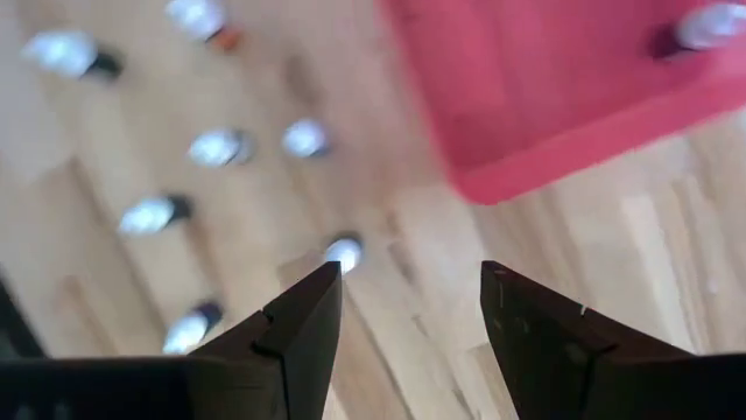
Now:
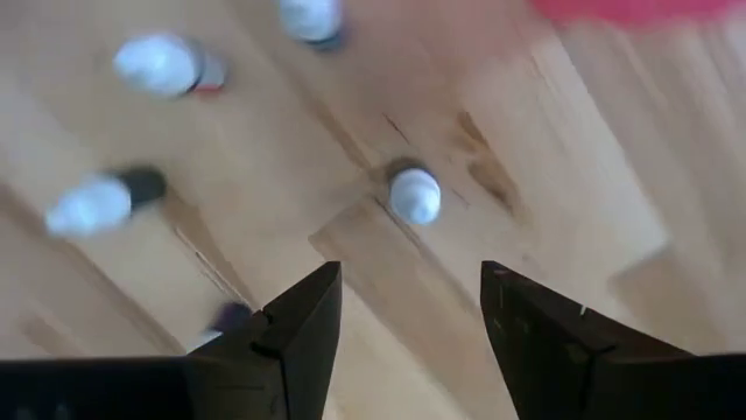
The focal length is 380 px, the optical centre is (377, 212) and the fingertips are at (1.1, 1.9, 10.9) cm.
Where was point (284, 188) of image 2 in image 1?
[268, 232]
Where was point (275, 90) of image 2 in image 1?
[278, 172]
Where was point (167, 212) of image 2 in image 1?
[188, 229]
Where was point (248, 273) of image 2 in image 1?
[227, 283]
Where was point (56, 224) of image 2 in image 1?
[125, 223]
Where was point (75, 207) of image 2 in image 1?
[142, 215]
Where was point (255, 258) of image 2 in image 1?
[235, 273]
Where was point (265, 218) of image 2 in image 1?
[250, 248]
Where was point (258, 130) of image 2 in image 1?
[261, 193]
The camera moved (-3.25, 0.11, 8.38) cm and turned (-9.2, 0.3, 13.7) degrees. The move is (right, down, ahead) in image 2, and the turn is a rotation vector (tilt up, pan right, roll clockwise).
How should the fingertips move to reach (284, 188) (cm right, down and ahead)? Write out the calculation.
In image 1: (268, 232)
Lens distortion: small, but the shift is too small to rely on once the turn is undone
Depth by eye ≈ 16.2 cm
Right of the camera = (x - centre x) · depth / focal length = (284 - 377) · 16.2 / 380 = -4.0 cm
Down from the camera = (y - centre y) · depth / focal length = (188 - 212) · 16.2 / 380 = -1.0 cm
From the fingertips = (right, down, depth) - fingertips = (-4.0, -1.0, 16.2) - (1.1, 1.9, 10.9) = (-5.1, -2.9, 5.3) cm
Between the fingers? no
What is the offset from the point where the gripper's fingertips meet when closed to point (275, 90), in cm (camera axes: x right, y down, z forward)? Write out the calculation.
In image 1: (278, 172)
Lens distortion: small
With the camera's turn undone = (278, 172) rotated by (9.2, -0.3, -13.7) degrees = (259, 135)
Parallax in y = 135 - 90 = 45 px
Pixels from centre = 135 - 212 = -77 px
Depth = (focal length · move down - pixels from centre · move ahead) / parallax = (380 · 0.11 - (-77) · 8.38) / 45 = (41.8 - (-645.26)) / 45 = 687.06 / 45 = 15.3 cm
Right of the camera = (x - centre x) · depth / focal length = (275 - 377) · 15.3 / 380 = -4.1 cm
Down from the camera = (y - centre y) · depth / focal length = (90 - 212) · 15.3 / 380 = -4.9 cm
From the fingertips = (right, down, depth) - fingertips = (-4.1, -4.9, 15.3) - (1.1, 1.9, 10.9) = (-5.2, -6.8, 4.4) cm
Between the fingers? no
